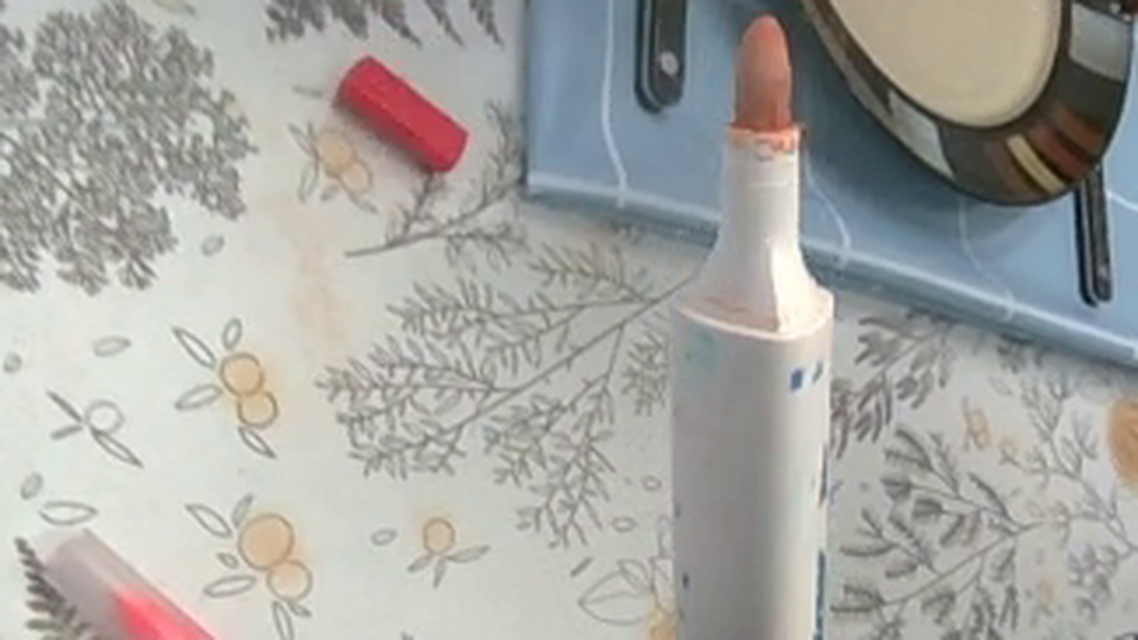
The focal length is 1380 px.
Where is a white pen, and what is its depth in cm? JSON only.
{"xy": [754, 323], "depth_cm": 9.8}
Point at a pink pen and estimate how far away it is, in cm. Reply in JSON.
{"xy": [92, 575], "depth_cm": 26.3}
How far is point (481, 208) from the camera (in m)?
0.347
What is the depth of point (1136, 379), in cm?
57.1
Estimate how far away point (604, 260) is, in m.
0.374
